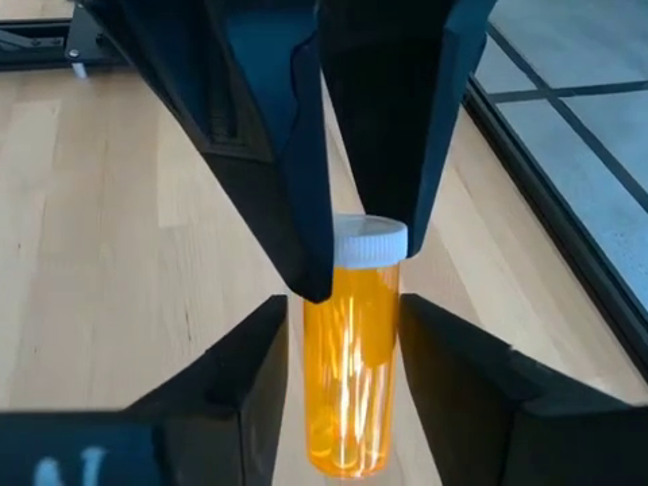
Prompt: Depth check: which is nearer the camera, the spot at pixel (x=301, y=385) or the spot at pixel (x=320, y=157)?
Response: The spot at pixel (x=320, y=157).

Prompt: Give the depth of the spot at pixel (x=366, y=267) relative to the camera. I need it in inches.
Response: 4 inches.

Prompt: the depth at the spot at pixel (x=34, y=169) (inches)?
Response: 15 inches.

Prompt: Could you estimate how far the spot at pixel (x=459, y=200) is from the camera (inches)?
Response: 16 inches.

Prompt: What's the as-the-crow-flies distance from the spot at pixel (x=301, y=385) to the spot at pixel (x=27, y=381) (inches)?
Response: 7 inches.

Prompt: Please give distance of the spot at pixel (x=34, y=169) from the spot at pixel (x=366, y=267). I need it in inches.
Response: 16 inches.

